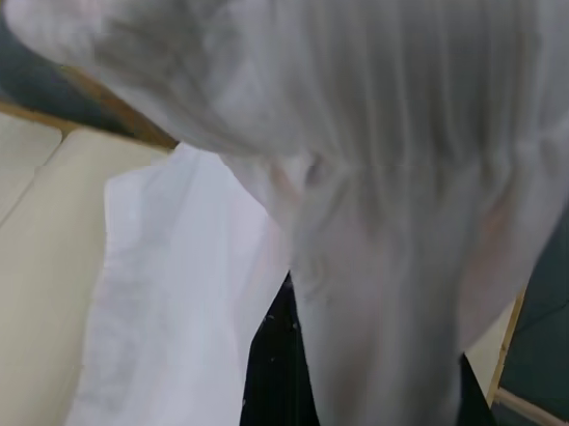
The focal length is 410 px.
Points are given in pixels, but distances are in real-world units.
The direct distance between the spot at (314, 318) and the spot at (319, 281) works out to 0.006 meters.
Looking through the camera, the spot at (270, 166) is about 0.074 meters away.
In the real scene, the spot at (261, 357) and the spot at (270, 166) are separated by 0.033 meters, point to point.
